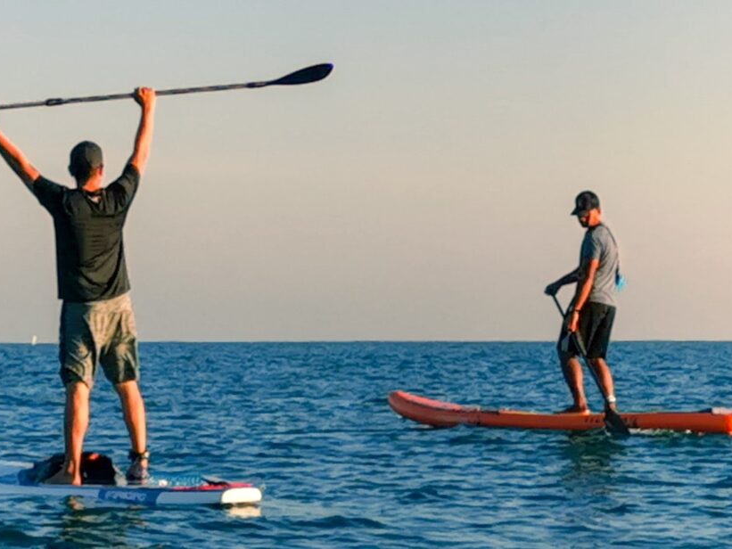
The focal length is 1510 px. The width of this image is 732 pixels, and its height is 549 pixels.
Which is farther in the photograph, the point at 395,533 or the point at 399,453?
the point at 399,453

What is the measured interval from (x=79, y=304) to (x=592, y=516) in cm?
420

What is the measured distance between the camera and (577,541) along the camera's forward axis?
34.7 feet

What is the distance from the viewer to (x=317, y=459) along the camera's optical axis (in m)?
16.0

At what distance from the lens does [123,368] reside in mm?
11160

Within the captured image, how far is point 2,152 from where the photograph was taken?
10.6 m

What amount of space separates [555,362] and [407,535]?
57.6 meters

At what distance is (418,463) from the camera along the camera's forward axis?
15.3 meters

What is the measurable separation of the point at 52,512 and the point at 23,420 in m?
12.5

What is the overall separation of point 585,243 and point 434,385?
21533mm

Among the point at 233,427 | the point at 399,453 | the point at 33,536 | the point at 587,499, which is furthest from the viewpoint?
the point at 233,427

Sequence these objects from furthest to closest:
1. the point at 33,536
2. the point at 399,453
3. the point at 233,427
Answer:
1. the point at 233,427
2. the point at 399,453
3. the point at 33,536

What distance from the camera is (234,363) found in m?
68.7

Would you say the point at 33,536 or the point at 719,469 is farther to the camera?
the point at 719,469

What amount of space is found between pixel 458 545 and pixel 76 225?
11.4ft

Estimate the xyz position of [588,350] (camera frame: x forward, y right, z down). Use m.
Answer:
(17.06, 2.51, 0.86)

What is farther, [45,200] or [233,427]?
[233,427]

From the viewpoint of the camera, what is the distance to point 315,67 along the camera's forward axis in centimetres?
1218

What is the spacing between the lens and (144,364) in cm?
7070

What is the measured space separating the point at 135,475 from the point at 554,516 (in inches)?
127

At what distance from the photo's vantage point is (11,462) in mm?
12678

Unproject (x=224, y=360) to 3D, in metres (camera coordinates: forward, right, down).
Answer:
(76.11, -7.14, 4.33)

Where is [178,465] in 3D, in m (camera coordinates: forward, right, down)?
(15.67, -1.94, 1.98)
